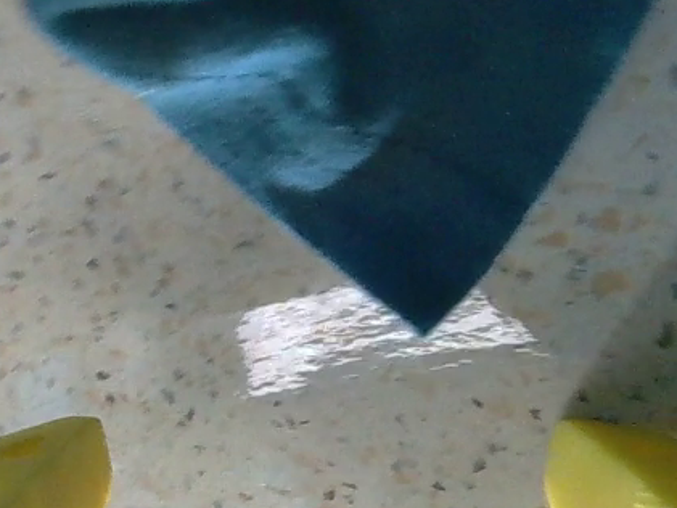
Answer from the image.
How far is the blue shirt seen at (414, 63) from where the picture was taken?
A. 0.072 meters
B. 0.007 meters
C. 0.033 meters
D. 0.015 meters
A.
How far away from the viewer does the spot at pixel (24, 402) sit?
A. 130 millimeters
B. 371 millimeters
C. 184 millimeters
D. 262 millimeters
A.
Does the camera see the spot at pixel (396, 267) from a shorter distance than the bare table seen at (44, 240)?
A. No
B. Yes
B.
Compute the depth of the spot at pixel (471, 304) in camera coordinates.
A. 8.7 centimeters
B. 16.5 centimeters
A.
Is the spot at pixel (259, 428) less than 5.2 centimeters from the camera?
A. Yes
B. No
B.
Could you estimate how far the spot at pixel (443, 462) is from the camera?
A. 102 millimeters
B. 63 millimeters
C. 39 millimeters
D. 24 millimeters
A.
